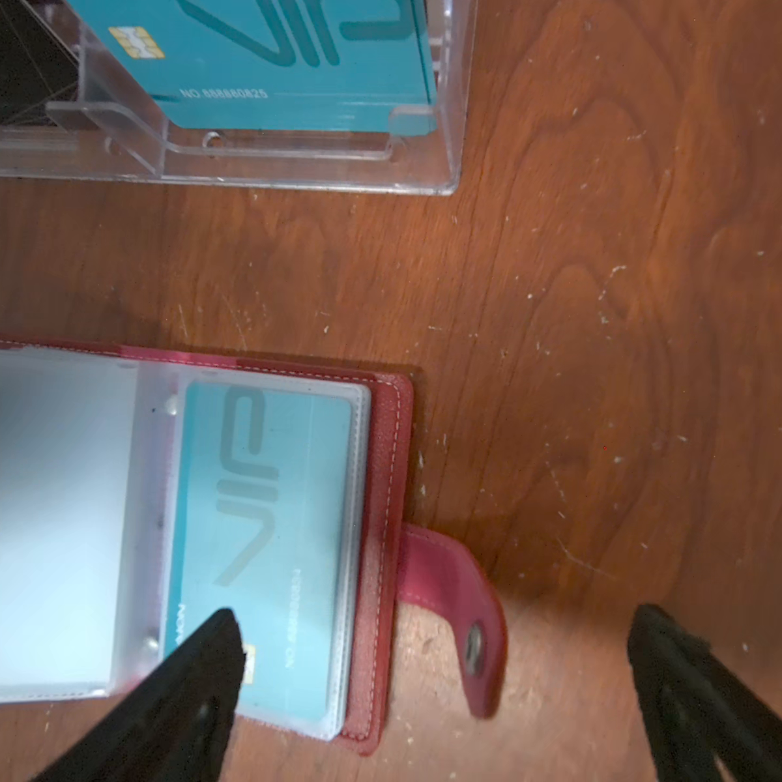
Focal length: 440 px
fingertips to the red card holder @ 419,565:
3.5 centimeters
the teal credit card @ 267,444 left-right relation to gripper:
left
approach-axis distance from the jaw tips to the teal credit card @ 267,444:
4.8 centimeters
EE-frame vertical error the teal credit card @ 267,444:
1.3 centimeters up
